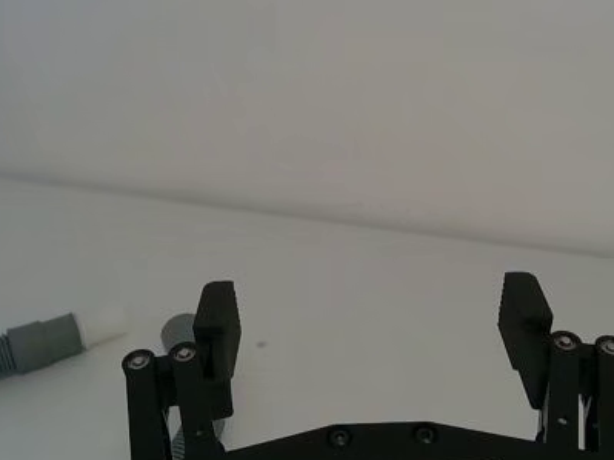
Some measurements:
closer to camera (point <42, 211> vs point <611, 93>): point <611, 93>
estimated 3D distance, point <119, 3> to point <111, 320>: 0.246 m
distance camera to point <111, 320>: 0.386 m
